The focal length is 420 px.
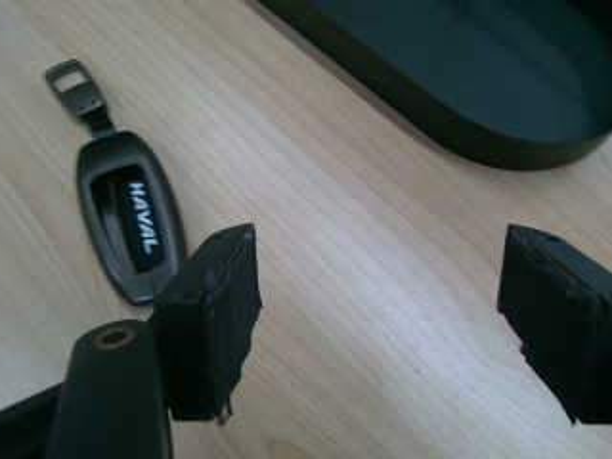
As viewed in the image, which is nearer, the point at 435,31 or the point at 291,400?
the point at 291,400

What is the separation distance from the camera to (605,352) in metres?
0.064

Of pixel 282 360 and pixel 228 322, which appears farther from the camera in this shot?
pixel 282 360

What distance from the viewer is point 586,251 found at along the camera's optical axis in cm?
20.3

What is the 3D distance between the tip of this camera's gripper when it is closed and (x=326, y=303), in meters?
0.091

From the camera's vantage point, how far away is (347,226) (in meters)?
0.210

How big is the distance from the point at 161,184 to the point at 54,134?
0.255ft

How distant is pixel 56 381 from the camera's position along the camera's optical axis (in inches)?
7.46

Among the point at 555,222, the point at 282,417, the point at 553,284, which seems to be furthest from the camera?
the point at 555,222

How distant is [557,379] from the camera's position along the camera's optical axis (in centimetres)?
7.4

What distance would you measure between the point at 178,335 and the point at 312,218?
14.6cm

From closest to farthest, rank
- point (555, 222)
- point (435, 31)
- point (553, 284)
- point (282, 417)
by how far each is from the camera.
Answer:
point (553, 284) → point (282, 417) → point (555, 222) → point (435, 31)

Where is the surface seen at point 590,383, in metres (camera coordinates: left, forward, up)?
(-0.048, 0.066, -0.026)

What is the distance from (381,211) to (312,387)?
0.092 m

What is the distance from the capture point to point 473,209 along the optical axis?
0.212 meters

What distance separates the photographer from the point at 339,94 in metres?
0.238

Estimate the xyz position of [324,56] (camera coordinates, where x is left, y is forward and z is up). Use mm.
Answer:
(-11, 248, 103)

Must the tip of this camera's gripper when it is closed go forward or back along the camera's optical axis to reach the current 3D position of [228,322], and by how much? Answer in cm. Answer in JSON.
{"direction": "back", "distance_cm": 3.2}

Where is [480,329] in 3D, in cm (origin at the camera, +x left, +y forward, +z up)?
(-8.3, 19.1, -4.8)

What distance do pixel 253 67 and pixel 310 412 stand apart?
18.9cm

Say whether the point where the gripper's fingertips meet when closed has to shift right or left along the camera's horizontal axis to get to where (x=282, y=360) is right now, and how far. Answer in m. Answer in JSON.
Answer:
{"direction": "left", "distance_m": 0.029}

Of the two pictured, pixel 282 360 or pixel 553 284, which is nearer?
pixel 553 284

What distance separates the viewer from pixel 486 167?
22.0 centimetres

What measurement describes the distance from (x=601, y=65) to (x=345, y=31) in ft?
0.536

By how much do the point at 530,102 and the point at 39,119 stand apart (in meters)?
0.276

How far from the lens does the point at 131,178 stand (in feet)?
0.666

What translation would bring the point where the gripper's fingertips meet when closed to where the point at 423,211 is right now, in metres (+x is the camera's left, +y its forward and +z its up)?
(-0.042, 0.101, 0.016)
